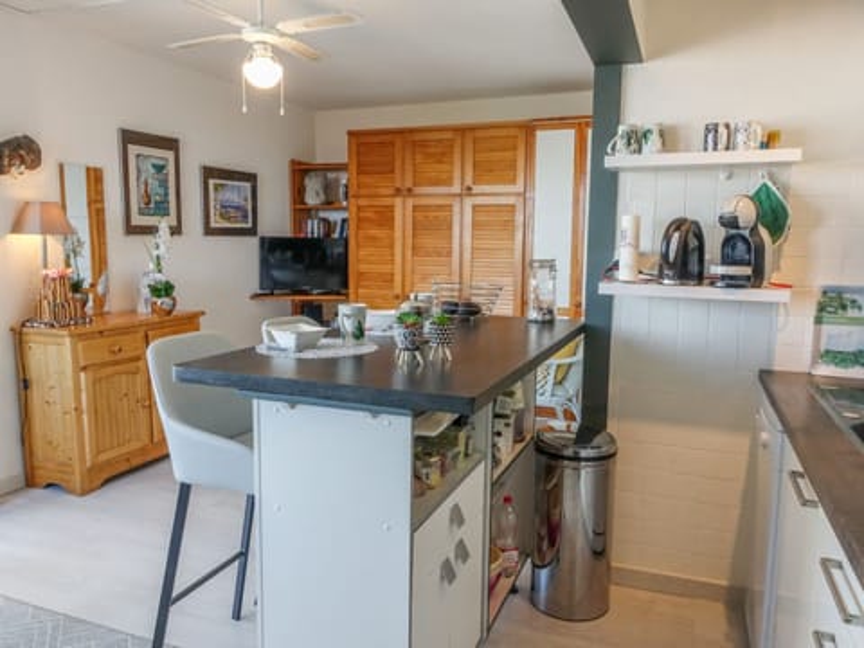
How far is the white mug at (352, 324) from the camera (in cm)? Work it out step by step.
Edge pixels: (351, 303), (351, 341)
Actual size ≈ 11.2 cm
Apparent size = 341 - 303 = 38 px
Focal length ≈ 650 px
Depth = focal length × actual size / apparent size = 650 × 11.2 / 38 = 191.6 cm
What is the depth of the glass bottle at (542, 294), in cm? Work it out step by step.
Edge pixels: (543, 259), (541, 322)
Actual size ≈ 24.8 cm
Apparent size = √((543 - 541)² + (322 - 259)²) = 63 px
Depth = focal length × actual size / apparent size = 650 × 24.8 / 63 = 255.9 cm
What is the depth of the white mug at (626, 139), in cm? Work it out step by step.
Edge pixels: (607, 144), (642, 144)
Actual size ≈ 12.3 cm
Apparent size = 642 - 607 = 35 px
Depth = focal length × actual size / apparent size = 650 × 12.3 / 35 = 228.4 cm
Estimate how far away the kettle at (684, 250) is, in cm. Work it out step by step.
Edge pixels: (681, 216), (681, 283)
Actual size ≈ 22.5 cm
Apparent size = 283 - 216 = 67 px
Depth = focal length × actual size / apparent size = 650 × 22.5 / 67 = 218.3 cm
